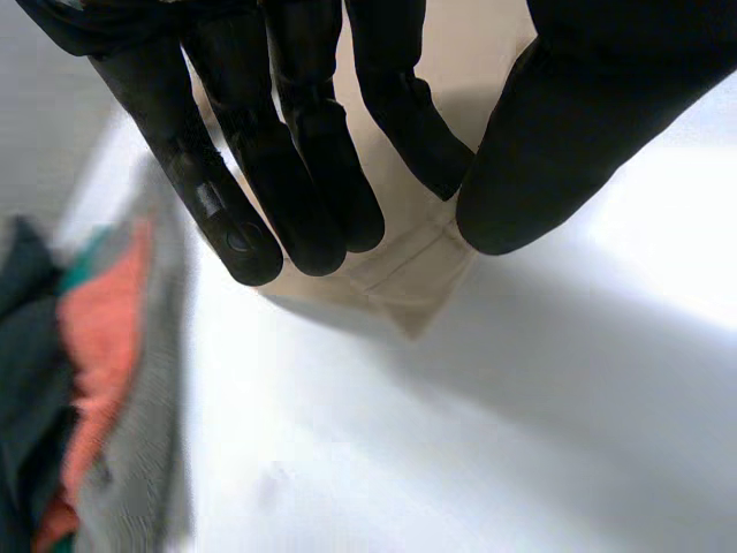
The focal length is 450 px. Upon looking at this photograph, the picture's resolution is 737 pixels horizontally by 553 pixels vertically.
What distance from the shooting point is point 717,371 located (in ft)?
0.589

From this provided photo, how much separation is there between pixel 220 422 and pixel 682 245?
0.283 m

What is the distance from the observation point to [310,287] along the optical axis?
30.2cm

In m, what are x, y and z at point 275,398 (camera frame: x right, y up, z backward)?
(-0.060, -0.075, -0.288)

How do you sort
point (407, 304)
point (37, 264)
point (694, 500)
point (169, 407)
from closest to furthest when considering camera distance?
point (694, 500), point (407, 304), point (169, 407), point (37, 264)

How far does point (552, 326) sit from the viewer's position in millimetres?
214

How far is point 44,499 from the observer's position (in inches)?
12.47

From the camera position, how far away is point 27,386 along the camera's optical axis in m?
0.363

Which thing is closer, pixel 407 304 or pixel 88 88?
pixel 407 304

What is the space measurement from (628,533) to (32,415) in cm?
38.8

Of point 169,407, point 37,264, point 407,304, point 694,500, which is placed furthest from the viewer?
point 37,264

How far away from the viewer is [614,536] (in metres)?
0.180

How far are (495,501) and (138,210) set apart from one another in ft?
1.356

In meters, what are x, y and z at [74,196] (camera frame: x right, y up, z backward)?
(-0.423, 0.120, -0.642)

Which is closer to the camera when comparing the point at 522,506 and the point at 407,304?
the point at 522,506

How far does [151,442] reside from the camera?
305 mm

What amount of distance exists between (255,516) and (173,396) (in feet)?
0.378

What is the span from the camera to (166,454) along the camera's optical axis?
310 millimetres

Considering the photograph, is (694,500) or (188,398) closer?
(694,500)

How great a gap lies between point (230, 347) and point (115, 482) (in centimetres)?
11.1

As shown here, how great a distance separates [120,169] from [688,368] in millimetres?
621

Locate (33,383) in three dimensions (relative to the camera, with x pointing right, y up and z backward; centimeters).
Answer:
(-27.3, -8.4, -36.4)

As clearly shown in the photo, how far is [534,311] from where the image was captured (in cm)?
21.9
